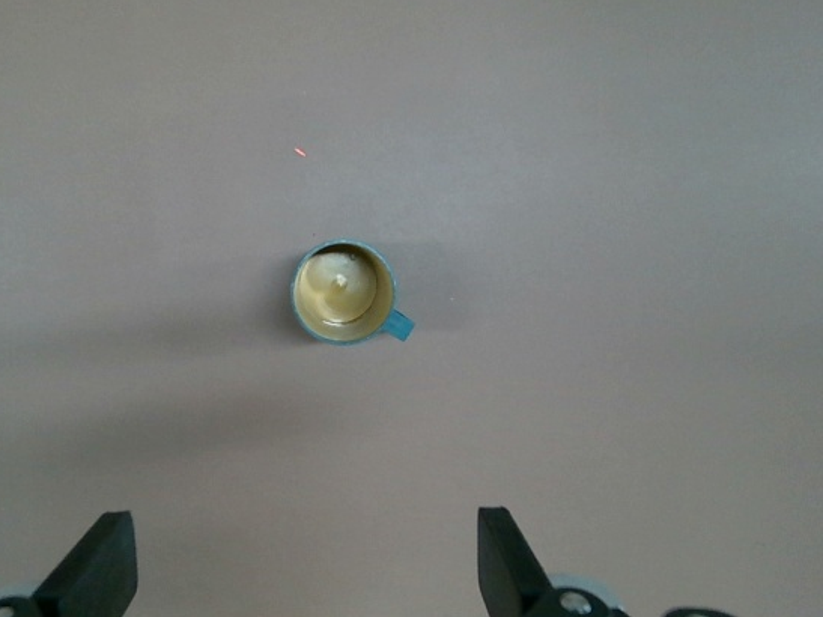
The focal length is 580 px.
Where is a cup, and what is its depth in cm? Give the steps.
Location: (343, 283)
Edge pixels: (347, 239), (354, 344)
Apparent span = sqrt((354 - 347)^2 + (344 - 239)^2) = 105 px
Real span ≈ 9.5 cm
Distance from the camera = focal length * real span / apparent span = 580 * 9.5 / 105 = 52.5 cm
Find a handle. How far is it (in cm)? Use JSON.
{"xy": [399, 324], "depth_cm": 52.9}
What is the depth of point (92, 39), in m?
0.51
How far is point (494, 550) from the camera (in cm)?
13.1
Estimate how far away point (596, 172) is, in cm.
54.3
